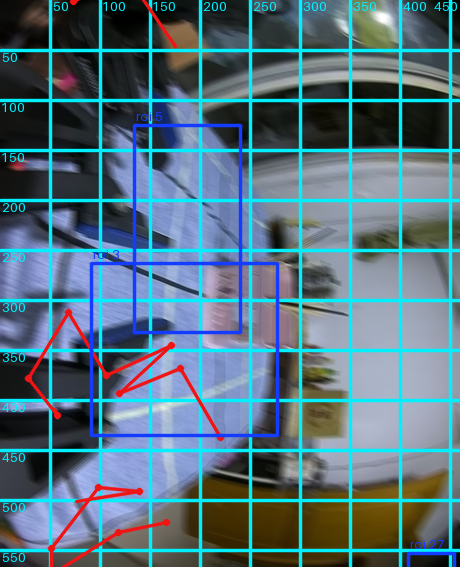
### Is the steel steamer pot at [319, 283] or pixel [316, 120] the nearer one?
the steel steamer pot at [319, 283]

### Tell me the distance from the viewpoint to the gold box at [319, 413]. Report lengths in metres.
~1.01 m

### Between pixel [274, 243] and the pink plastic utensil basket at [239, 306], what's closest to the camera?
the pink plastic utensil basket at [239, 306]

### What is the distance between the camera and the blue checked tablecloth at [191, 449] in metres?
~0.28 m

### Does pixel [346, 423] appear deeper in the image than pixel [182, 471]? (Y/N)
Y

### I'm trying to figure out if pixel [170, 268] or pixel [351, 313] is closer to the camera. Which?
pixel [170, 268]

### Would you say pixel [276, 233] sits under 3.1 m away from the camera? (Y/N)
Y

